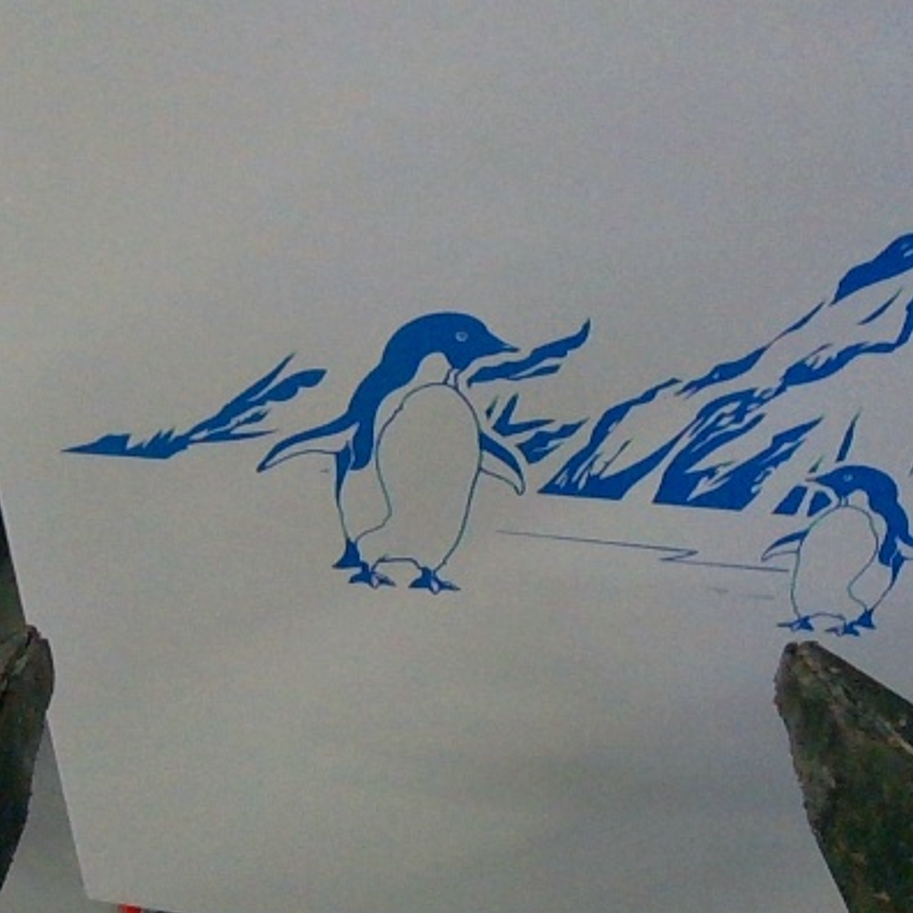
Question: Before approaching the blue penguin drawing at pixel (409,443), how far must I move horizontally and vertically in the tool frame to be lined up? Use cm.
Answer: It's 2.1 cm right and 8.9 cm down.

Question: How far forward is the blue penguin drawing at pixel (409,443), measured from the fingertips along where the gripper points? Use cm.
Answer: 21.9 cm ahead.

